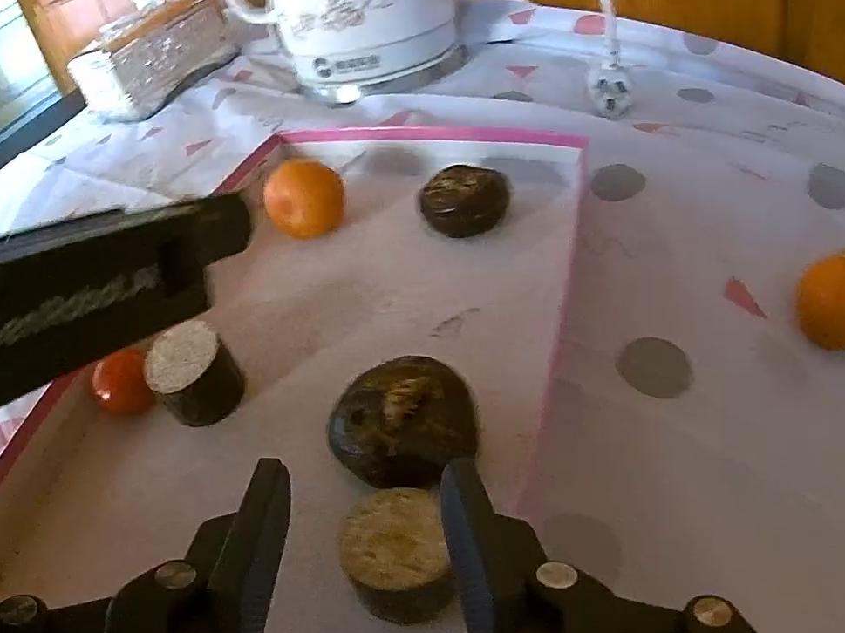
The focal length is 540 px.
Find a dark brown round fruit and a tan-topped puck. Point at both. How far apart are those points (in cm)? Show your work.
Dark brown round fruit: at (407, 419), depth ≈ 15.9 cm
Tan-topped puck: at (392, 553), depth ≈ 13.2 cm
Offset across the image ≈ 3.2 cm
Depth offset = 15.9 - 13.2 = 2.7 cm
Distance = √(offset across the image² + depth offset²) = √(3.2² + 2.7²) = 4.2 cm
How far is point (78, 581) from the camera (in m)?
0.17
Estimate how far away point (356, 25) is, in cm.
35.3
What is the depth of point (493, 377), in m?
0.19
